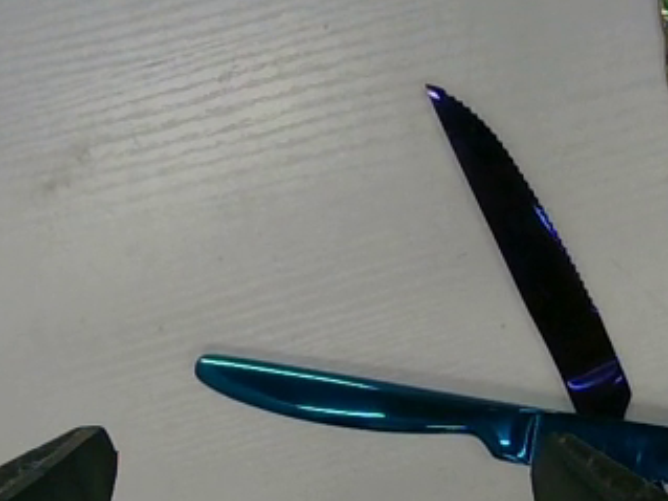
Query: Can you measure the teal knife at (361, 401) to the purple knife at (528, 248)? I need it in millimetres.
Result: 73 mm
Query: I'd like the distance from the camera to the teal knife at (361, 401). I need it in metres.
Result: 0.264 m
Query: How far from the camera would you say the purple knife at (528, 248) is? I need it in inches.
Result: 10.3 in
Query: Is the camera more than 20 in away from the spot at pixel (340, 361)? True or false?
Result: false
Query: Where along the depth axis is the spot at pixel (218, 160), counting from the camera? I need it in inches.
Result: 10.7 in
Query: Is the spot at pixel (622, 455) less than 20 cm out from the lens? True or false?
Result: false
